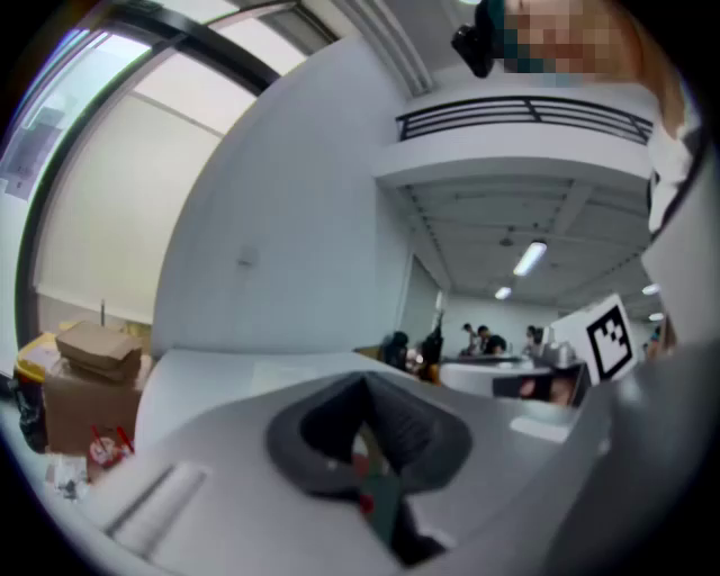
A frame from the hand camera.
Which is closer to where the photo was taken from, the table near x=225, y=377 or point x=244, y=213?
Answer:
Depth-wise, of the table near x=225, y=377 and point x=244, y=213, the nearer is the table near x=225, y=377.
Report the depth value at point x=322, y=330. A rough figure will do.
Answer:
The picture puts point x=322, y=330 at a depth of 1.2 m.
Is point x=403, y=194 farther from the camera than point x=411, y=181, or is it the other way around?
Answer:
Of the pair point x=403, y=194 and point x=411, y=181, the one farther out is point x=403, y=194.
How far off is point x=376, y=273 from whoever took this picture? A rough figure will do.
Answer:
From the lens, point x=376, y=273 is about 1.7 m away.
If you measured straight from the table near x=225, y=377 to point x=322, y=330 with a ruler, what would you get? A rough figure will do.
Answer:
The table near x=225, y=377 and point x=322, y=330 sit about 0.7 m from each other.
